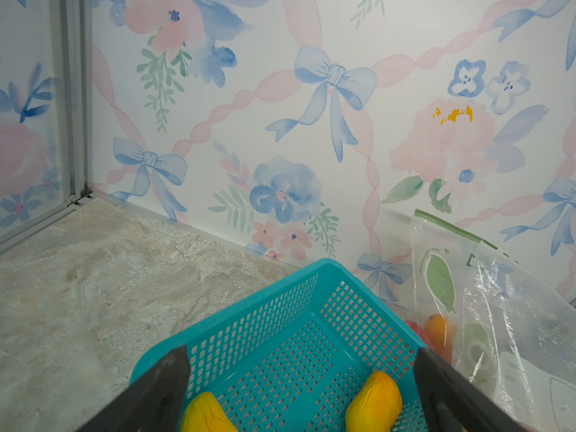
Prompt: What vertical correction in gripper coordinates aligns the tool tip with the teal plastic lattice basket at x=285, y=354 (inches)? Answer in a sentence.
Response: In the gripper frame, the vertical correction needed to align with the teal plastic lattice basket at x=285, y=354 is 10.6 inches down.

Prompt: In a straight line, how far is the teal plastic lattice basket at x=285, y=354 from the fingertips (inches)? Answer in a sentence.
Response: The Euclidean distance from the gripper fingertips to the teal plastic lattice basket at x=285, y=354 is 13.1 inches.

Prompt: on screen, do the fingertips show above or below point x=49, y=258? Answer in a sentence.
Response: The fingertips appear below point x=49, y=258 in the photo.

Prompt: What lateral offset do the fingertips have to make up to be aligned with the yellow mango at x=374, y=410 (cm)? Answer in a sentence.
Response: The lateral offset of the yellow mango at x=374, y=410 from the gripper fingertips is 9.7 centimetres to the right.

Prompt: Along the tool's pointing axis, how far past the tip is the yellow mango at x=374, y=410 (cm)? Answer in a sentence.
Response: Moving straight along its axis, the tool tip reaches the level of the yellow mango at x=374, y=410 after 12.0 centimetres.

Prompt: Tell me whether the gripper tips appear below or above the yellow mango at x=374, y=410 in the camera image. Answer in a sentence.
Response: In the camera image, the gripper tips are above the yellow mango at x=374, y=410.

